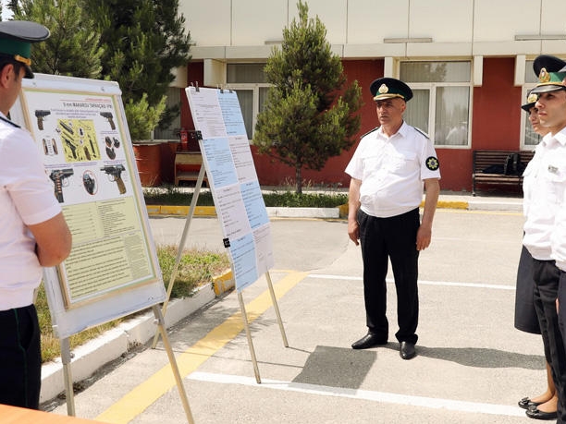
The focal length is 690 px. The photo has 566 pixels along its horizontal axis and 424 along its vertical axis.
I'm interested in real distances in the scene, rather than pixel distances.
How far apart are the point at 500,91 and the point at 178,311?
1227 centimetres

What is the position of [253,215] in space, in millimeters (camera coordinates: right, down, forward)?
(-224, 27, 5263)

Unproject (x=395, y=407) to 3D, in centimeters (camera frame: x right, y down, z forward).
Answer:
(72, 125, 444)

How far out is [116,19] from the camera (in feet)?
49.5

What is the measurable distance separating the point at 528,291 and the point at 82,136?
2841 millimetres

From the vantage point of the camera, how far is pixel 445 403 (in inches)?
178

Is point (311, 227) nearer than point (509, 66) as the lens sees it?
Yes

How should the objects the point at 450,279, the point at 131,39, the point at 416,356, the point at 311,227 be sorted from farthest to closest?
1. the point at 131,39
2. the point at 311,227
3. the point at 450,279
4. the point at 416,356

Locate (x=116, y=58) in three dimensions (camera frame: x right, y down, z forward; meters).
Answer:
(-3.51, -3.25, 14.44)

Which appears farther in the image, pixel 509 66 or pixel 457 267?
pixel 509 66

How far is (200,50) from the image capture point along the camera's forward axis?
16.9 meters

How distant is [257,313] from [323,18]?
11.6 metres

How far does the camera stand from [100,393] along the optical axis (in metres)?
4.53

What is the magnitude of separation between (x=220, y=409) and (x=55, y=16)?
10.2 m

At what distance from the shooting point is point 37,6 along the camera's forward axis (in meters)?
12.6

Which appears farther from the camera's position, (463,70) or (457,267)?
(463,70)

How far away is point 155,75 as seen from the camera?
49.3 feet

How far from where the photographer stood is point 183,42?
15.8m

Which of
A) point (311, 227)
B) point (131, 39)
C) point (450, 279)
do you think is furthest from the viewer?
point (131, 39)

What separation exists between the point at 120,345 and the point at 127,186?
6.59 feet

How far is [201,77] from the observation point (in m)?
17.7

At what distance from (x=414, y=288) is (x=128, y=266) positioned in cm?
272

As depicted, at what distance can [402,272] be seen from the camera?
5.52 metres
